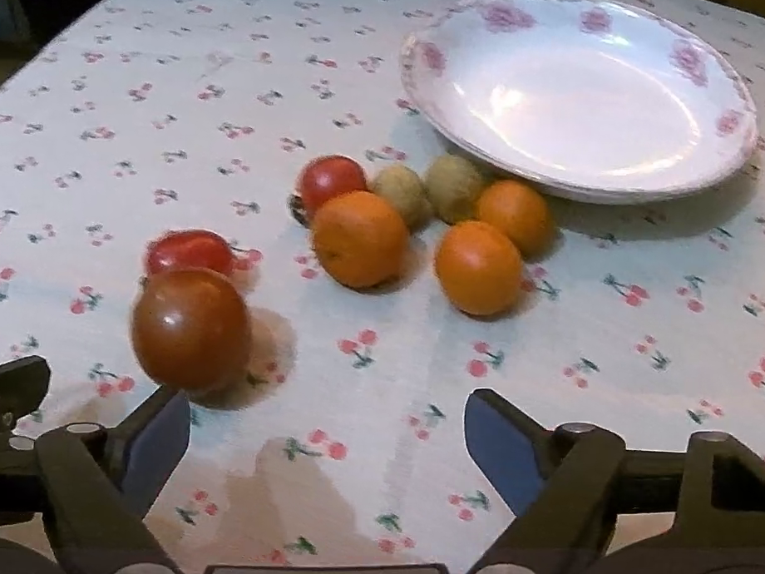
If this photo were cut into a left photo and a right photo, which one, left or right, would the large dark red tomato at (x=189, y=318) mostly be missing from?
(a) left (b) right
(b)
Swinging the camera right or left would put the large dark red tomato at (x=189, y=318) closer to the centre of view. Which is it?
(a) right (b) left
(b)
